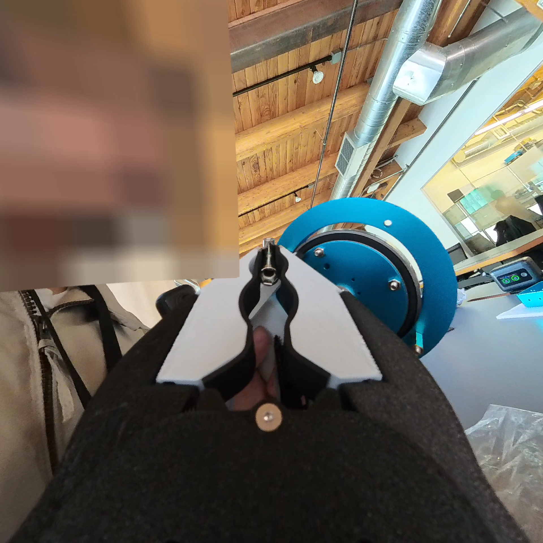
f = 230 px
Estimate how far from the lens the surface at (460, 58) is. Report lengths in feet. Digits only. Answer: 7.3
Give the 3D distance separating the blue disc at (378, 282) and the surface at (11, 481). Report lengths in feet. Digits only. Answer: 0.9
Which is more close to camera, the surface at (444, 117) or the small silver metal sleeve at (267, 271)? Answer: small silver metal sleeve at (267, 271)
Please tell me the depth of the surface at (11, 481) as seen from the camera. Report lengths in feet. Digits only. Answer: 0.5
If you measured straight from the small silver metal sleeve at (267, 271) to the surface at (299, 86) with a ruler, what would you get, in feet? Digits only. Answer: 11.8
